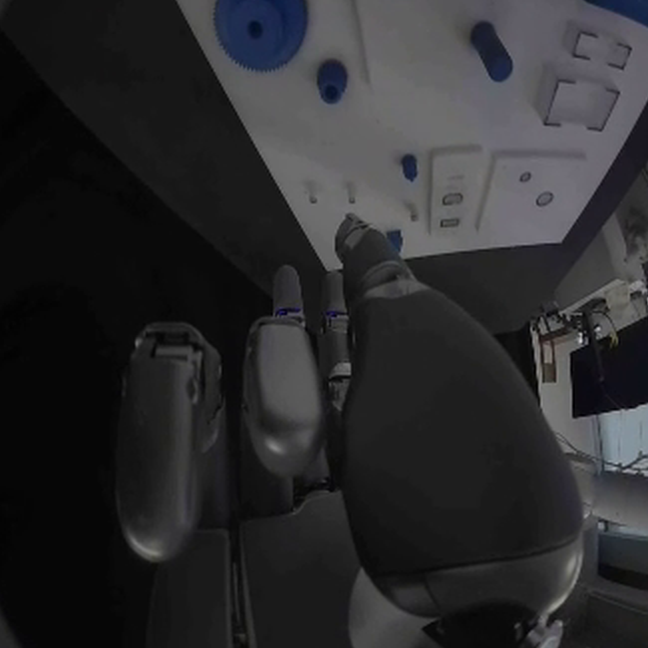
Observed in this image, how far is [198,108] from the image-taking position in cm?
19.6

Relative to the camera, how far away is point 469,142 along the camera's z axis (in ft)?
0.663

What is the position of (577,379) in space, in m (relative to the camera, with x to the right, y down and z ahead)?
(1.413, 0.255, 1.048)

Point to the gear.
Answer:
(260, 10)

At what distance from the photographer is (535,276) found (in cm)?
39.1

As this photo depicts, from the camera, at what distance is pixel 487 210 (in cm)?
26.6

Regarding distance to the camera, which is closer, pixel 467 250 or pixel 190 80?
pixel 190 80

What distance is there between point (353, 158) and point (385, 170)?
3.5cm

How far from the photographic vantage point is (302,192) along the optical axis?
0.276 meters

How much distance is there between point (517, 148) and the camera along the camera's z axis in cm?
19.4

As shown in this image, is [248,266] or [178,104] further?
[248,266]

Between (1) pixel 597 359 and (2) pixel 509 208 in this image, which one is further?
(1) pixel 597 359

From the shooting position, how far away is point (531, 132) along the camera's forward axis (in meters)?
0.174

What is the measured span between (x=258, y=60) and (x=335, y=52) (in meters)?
0.055

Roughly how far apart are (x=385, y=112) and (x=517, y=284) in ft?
1.312

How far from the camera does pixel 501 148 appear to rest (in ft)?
0.651

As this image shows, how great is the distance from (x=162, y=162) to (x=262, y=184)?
0.110 metres

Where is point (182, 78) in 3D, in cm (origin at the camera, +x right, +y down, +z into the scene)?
(-12.2, -15.6, 17.2)
